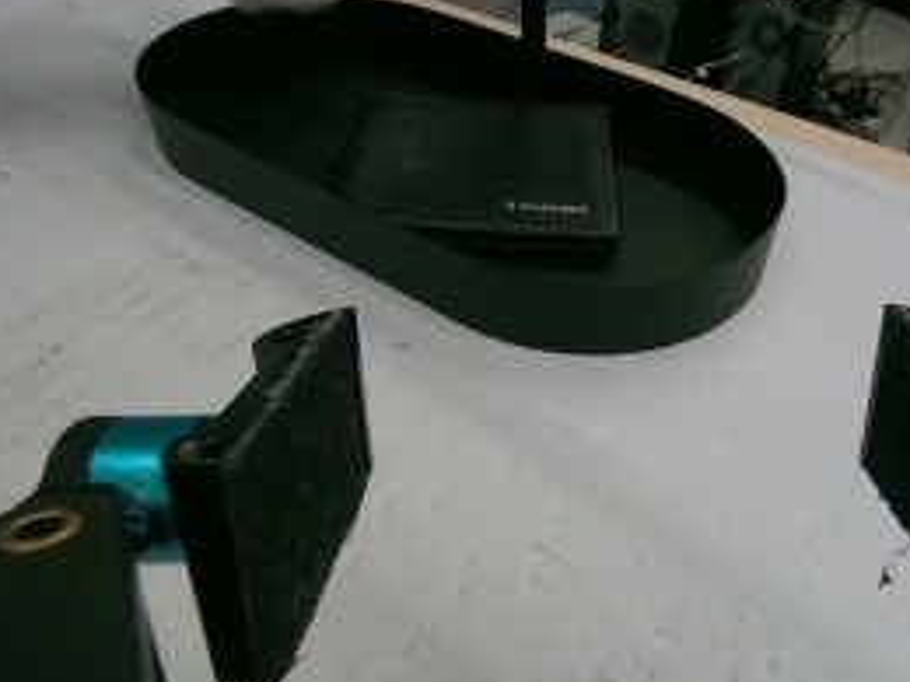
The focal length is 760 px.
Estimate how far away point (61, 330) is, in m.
0.250
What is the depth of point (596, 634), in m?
0.187
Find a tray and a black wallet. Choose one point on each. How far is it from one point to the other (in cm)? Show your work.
Tray: at (260, 85), depth ≈ 38.1 cm
Black wallet: at (481, 169), depth ≈ 30.7 cm
Offset across the image ≈ 13.5 cm
Depth offset = 38.1 - 30.7 = 7.4 cm
Distance = √(offset across the image² + depth offset²) = √(13.5² + 7.4²) = 15.4 cm
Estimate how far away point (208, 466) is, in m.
0.072
